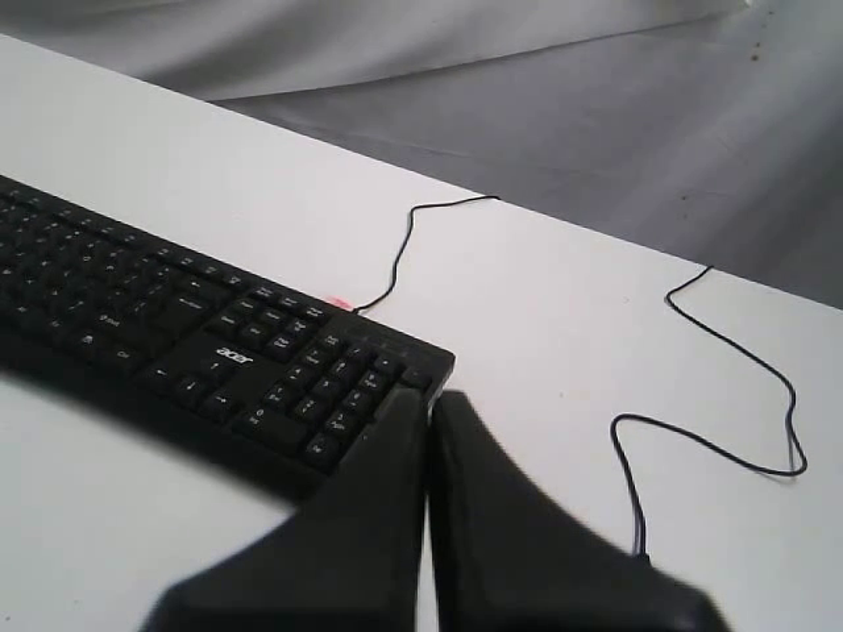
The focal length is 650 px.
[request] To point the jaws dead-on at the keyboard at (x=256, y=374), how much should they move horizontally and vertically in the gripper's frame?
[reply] Left: 0.092 m, down: 0.101 m.
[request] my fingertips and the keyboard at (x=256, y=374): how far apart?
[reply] Roughly 0.267 m.
